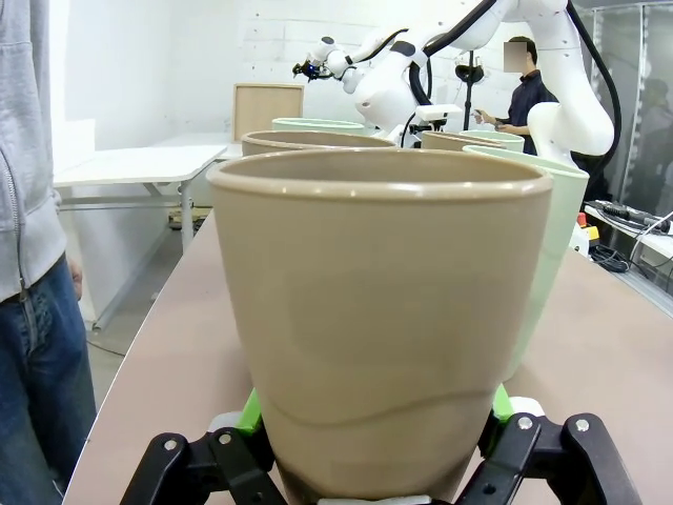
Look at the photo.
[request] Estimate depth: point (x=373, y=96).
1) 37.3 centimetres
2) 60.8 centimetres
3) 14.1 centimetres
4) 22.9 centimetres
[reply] 2) 60.8 centimetres
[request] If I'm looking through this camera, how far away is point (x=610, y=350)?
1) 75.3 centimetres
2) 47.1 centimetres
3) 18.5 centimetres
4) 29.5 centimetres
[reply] 4) 29.5 centimetres
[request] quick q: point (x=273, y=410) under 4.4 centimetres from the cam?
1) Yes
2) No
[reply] 2) No
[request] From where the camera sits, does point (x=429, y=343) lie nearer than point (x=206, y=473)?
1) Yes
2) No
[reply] 1) Yes
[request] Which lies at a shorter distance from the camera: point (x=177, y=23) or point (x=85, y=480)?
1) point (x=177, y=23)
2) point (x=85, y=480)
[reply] 2) point (x=85, y=480)
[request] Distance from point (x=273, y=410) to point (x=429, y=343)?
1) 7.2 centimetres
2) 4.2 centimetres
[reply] 2) 4.2 centimetres
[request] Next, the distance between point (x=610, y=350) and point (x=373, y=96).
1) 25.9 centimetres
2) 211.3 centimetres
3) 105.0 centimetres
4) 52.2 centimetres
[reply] 4) 52.2 centimetres
